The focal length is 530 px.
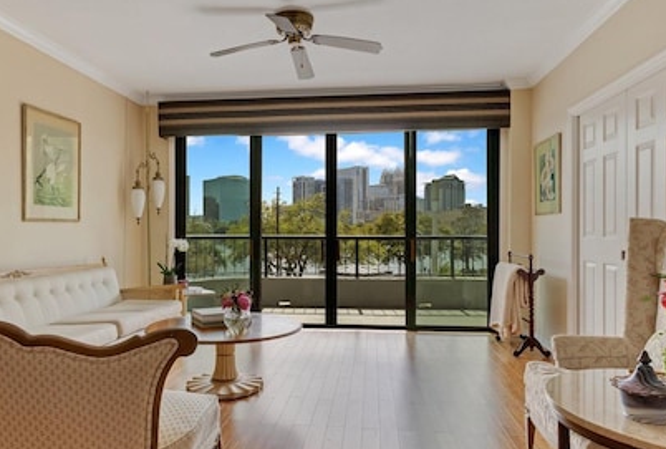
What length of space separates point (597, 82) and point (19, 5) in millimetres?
3971

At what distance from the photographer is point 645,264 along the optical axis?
8.71ft

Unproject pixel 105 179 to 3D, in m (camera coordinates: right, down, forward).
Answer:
(-2.24, -0.44, 5.10)

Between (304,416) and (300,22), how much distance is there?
2.49 metres

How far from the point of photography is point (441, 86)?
18.0 feet

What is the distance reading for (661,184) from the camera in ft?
10.1

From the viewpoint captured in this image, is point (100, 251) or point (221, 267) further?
point (221, 267)

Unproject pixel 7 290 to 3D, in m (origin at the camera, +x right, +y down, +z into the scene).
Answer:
(-2.13, 0.43, 3.34)

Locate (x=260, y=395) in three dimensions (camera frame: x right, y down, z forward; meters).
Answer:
(-0.48, 1.13, 3.47)

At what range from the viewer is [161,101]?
5.76 metres

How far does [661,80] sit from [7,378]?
343 cm

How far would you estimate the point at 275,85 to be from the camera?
5391mm

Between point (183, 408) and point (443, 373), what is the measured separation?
100 inches

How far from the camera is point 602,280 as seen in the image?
3.89 metres

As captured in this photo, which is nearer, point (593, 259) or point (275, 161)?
point (593, 259)

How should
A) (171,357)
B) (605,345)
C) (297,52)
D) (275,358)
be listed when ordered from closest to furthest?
(171,357) → (605,345) → (297,52) → (275,358)

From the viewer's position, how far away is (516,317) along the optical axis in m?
4.92

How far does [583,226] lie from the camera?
421 cm

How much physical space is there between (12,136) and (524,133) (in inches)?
180

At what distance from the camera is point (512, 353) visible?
4.78 metres

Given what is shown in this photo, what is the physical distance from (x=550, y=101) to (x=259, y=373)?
346cm

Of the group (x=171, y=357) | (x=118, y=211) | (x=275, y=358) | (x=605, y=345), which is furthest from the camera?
(x=118, y=211)
